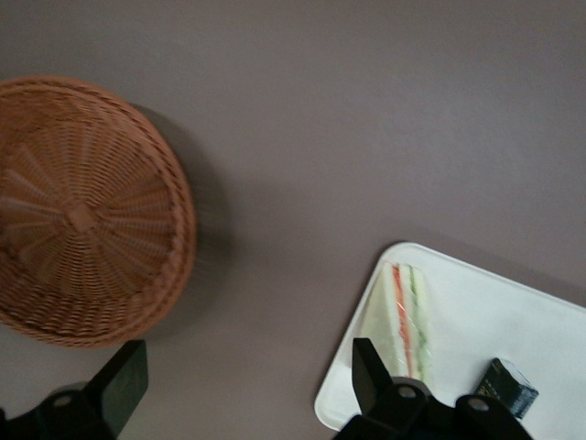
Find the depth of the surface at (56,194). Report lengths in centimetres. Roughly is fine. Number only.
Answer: 41
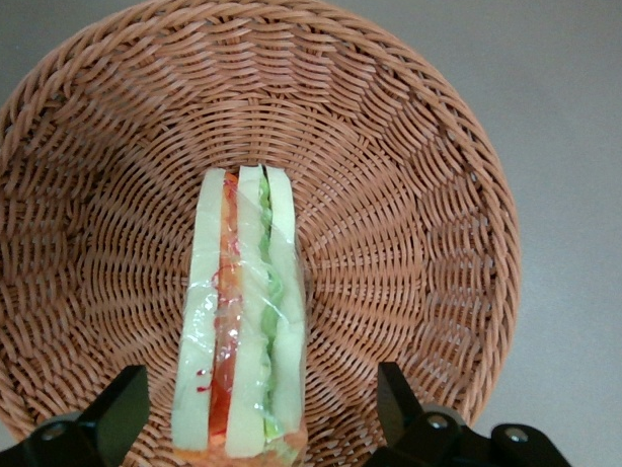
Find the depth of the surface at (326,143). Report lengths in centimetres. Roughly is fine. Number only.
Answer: 24
